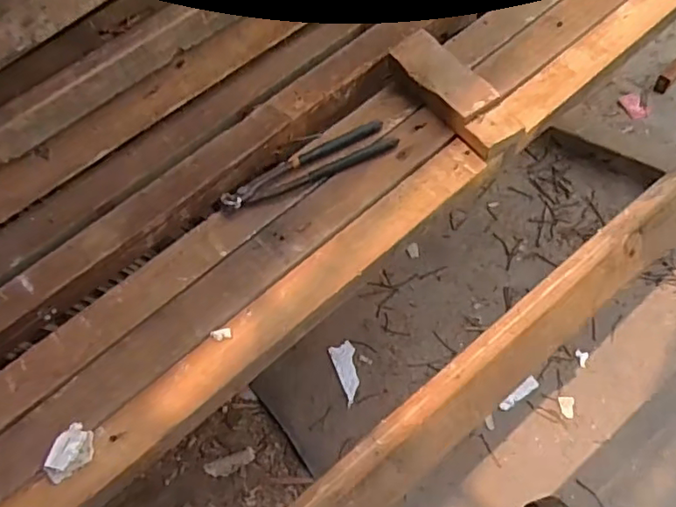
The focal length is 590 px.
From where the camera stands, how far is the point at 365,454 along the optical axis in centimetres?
54.3

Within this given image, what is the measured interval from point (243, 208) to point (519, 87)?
0.39 m

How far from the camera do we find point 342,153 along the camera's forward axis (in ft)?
2.40

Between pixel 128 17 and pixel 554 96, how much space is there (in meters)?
0.57

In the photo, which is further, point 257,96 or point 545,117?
point 257,96

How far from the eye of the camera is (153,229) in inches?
28.18

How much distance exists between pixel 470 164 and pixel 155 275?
1.293ft

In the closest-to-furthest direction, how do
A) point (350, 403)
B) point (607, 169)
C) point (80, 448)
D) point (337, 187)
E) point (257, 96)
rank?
point (80, 448) < point (337, 187) < point (257, 96) < point (350, 403) < point (607, 169)

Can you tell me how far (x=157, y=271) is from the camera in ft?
2.23

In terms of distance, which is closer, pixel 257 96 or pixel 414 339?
pixel 257 96

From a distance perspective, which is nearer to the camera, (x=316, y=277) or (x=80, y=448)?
(x=80, y=448)

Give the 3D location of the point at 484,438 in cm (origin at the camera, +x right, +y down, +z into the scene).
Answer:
(32.2, 40.6, 128.9)

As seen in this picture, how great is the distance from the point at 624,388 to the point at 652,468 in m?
0.17

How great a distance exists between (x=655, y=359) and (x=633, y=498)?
0.32 metres

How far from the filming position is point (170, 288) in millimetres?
662

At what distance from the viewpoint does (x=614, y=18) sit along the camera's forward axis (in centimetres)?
81.0

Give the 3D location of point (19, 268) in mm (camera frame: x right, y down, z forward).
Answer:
(-388, 19, 715)

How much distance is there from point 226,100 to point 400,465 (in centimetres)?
53.8

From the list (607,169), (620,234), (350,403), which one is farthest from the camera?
(607,169)

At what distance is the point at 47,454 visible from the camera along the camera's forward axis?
0.57 meters

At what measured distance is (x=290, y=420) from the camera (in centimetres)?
135.3

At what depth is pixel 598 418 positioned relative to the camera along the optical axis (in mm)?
1292

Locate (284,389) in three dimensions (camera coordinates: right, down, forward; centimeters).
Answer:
(-12.5, 31.9, 137.8)
